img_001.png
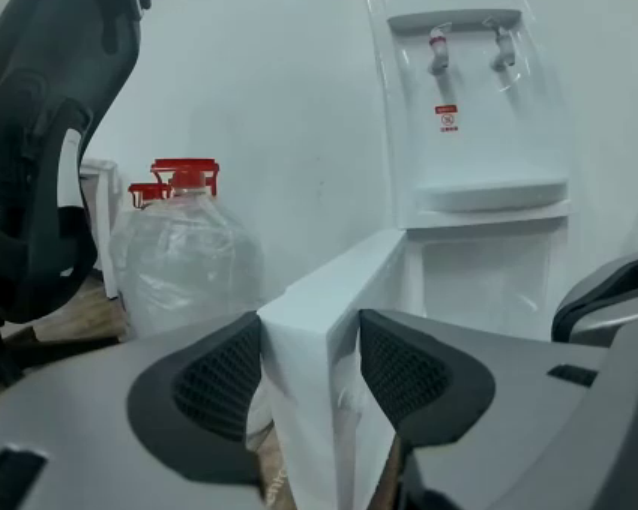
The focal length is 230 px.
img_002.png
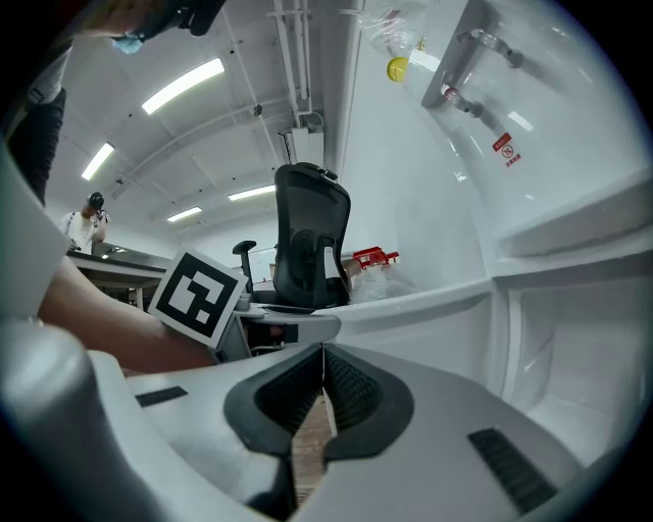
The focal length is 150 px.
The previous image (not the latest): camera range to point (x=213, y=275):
30.7 cm
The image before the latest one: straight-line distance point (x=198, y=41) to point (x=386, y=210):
108.1 cm
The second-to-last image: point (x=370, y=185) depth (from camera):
59.1 cm
